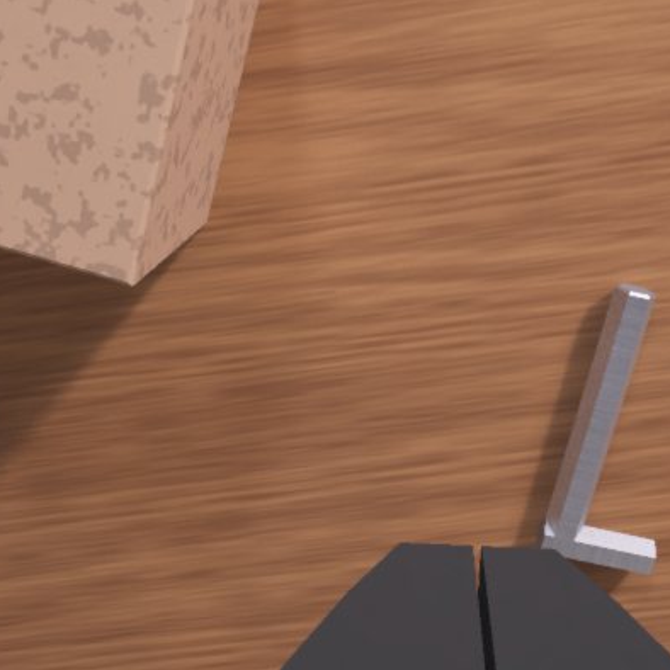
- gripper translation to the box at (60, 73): Left by 6.3 centimetres, up by 4.9 centimetres, forward by 6.2 centimetres.
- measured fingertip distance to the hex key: 11.6 centimetres.
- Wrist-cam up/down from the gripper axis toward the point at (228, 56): Up.
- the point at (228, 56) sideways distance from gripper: Left by 4.5 centimetres.
